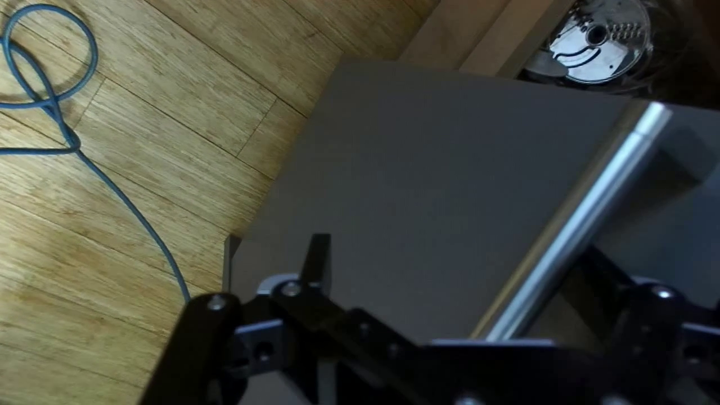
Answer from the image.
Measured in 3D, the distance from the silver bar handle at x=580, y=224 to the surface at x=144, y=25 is 74 centimeters.
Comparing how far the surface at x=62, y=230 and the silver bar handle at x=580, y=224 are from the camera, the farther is the surface at x=62, y=230.
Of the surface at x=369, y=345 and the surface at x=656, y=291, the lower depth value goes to the surface at x=369, y=345.
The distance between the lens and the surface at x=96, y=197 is 74 centimeters.
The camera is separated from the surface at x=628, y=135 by 13 centimeters.
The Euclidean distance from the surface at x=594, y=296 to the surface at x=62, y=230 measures 87 centimeters.
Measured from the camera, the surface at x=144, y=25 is 66 centimeters away.
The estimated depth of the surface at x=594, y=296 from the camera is 13 centimeters.
